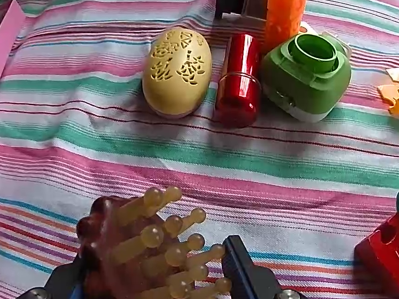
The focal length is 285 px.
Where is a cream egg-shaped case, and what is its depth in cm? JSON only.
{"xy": [177, 72], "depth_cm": 16.1}
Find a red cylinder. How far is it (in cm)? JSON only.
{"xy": [238, 79], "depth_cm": 15.7}
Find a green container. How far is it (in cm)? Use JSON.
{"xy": [307, 77], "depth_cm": 13.7}
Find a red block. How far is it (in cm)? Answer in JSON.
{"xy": [396, 257], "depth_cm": 9.9}
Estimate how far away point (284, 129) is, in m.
0.162
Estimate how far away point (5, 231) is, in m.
0.149
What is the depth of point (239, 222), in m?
0.139
